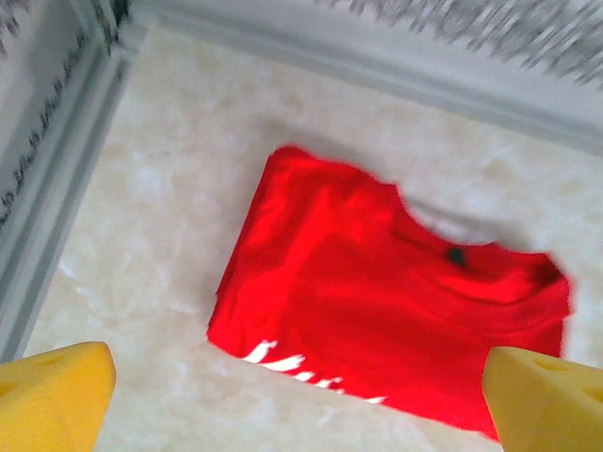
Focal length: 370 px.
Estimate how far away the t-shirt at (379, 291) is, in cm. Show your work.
True size ≈ 25.9 cm
Endpoints: (237, 241), (559, 356)
Size in the image = √((559 − 237)² + (356 − 241)²) = 342 px
Distance = focal length × true size / size in the image = 370 × 25.9 / 342 = 28.0 cm
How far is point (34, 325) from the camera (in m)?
0.271
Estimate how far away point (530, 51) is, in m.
0.346
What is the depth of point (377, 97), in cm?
36.7
